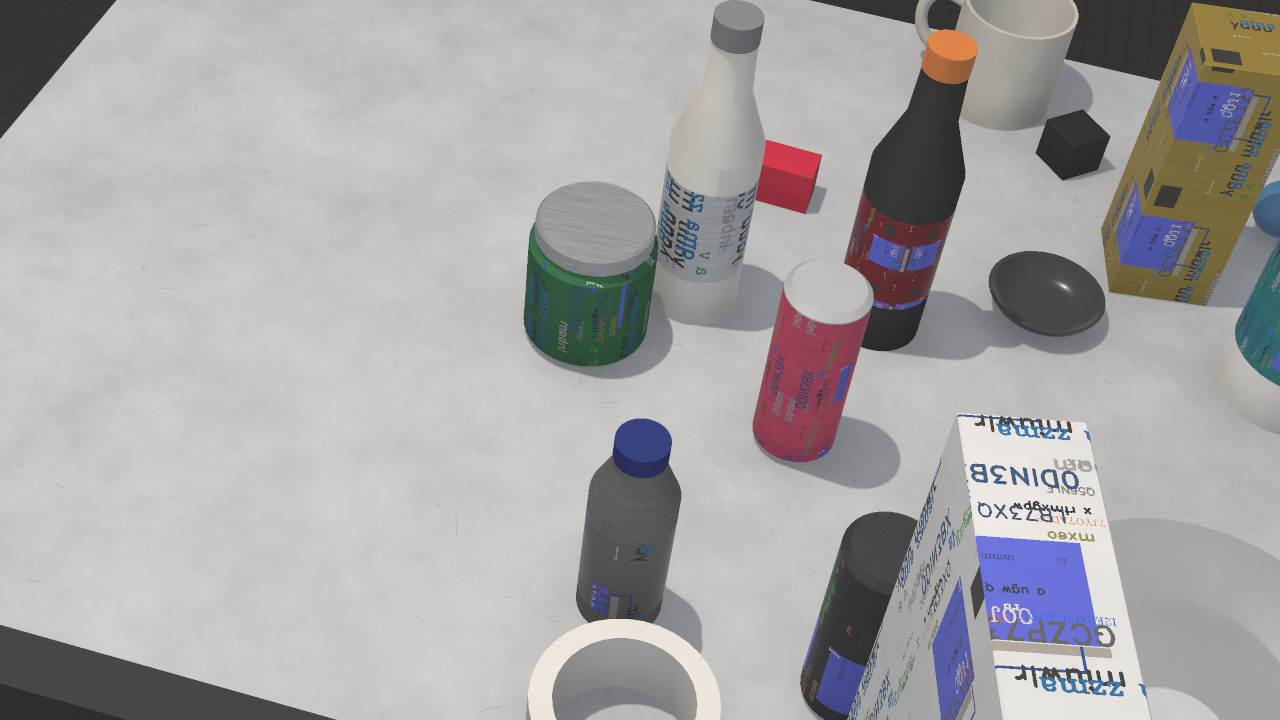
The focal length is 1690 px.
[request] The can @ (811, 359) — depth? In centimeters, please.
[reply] 99.1 cm
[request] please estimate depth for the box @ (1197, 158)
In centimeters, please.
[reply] 110.9 cm
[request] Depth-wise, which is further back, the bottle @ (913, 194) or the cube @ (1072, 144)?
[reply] the cube
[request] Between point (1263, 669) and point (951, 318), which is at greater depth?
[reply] point (951, 318)
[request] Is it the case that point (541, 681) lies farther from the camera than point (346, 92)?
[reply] nope
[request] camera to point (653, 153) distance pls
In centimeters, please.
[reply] 125.7 cm
